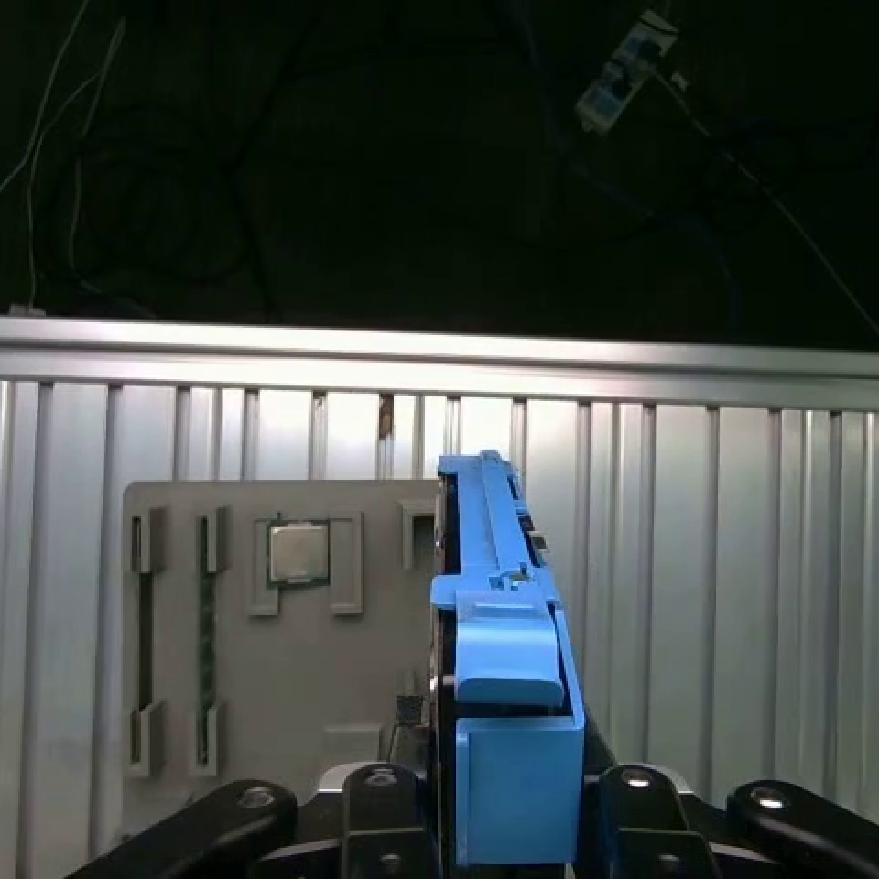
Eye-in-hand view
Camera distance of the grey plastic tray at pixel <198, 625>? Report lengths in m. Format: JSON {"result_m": 0.393}
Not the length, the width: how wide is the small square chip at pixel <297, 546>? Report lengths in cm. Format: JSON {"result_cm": 3.2}
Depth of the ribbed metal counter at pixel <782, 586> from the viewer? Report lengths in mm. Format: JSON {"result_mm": 442}
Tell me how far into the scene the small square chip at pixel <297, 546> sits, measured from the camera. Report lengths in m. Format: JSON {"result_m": 0.408}
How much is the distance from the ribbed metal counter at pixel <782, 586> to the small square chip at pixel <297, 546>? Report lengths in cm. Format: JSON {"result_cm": 29.3}
